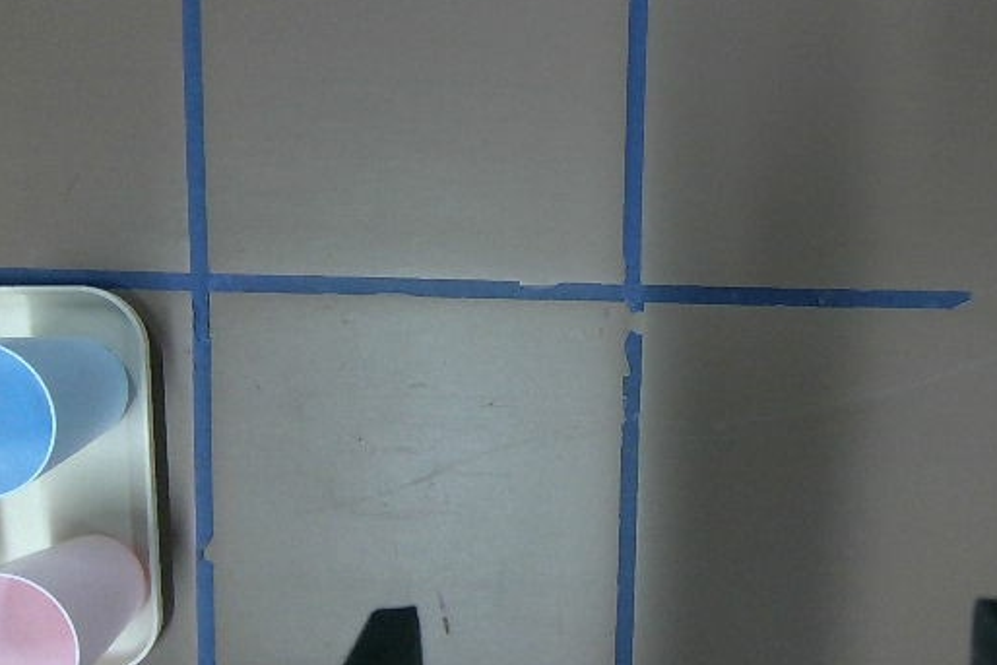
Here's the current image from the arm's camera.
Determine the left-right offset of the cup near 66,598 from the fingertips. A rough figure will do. 28 cm left
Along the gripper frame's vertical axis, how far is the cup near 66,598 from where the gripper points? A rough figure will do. 12 cm down
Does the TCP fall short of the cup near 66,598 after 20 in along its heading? no
